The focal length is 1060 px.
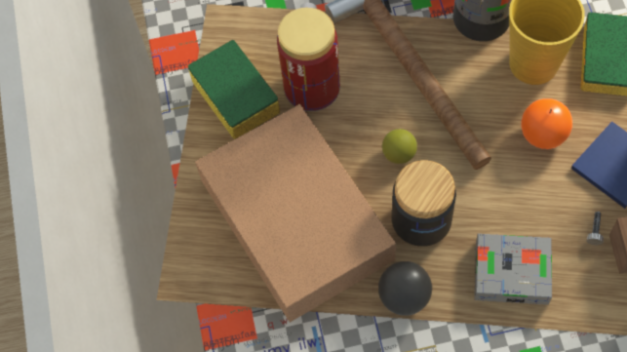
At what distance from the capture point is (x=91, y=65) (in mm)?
1375

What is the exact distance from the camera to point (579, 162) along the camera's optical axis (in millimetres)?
1280

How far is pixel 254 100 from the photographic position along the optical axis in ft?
4.29

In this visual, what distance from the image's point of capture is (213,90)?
1317 millimetres

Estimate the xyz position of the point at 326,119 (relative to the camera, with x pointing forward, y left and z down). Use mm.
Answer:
(1335, -16, -71)

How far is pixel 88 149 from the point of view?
1.20m

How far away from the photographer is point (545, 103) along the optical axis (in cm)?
126.7

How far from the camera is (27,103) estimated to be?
929mm

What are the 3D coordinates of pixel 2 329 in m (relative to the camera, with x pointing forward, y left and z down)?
(2.232, 0.646, 0.318)

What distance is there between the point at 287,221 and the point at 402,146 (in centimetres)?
16.9

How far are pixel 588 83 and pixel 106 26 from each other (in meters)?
0.74

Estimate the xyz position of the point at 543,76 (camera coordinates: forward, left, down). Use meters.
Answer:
(1.318, -0.287, -0.124)

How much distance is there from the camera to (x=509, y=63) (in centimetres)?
135.6

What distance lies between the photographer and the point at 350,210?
4.005ft
